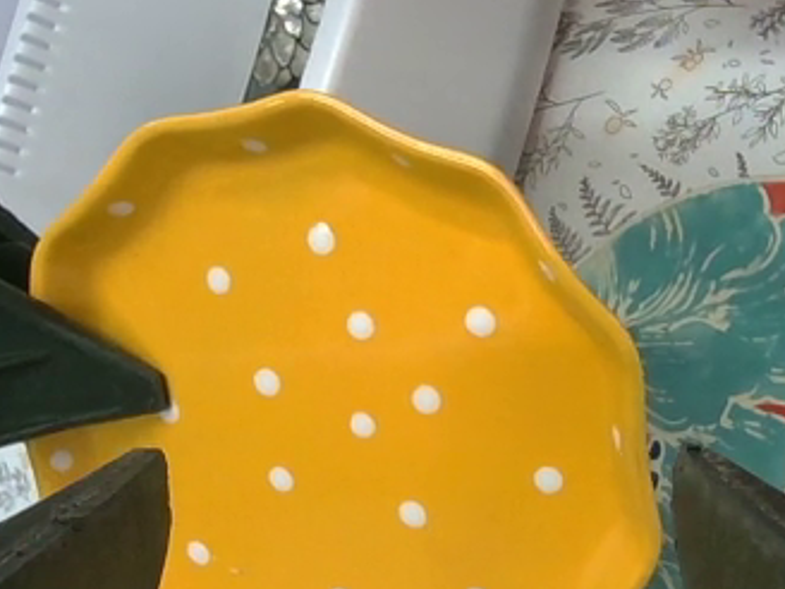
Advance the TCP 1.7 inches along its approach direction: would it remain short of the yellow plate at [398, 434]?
yes

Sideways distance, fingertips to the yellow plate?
0.3 inches left

